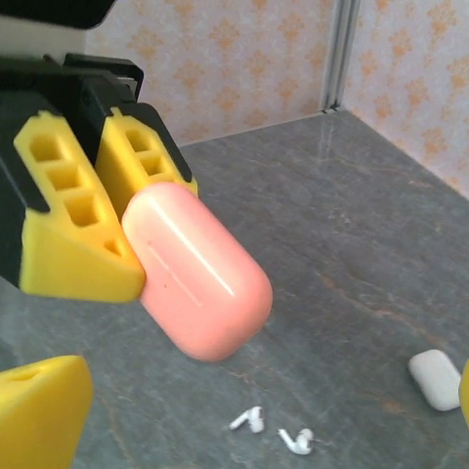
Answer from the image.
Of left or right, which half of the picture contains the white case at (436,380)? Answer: Right
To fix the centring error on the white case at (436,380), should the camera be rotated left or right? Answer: Right
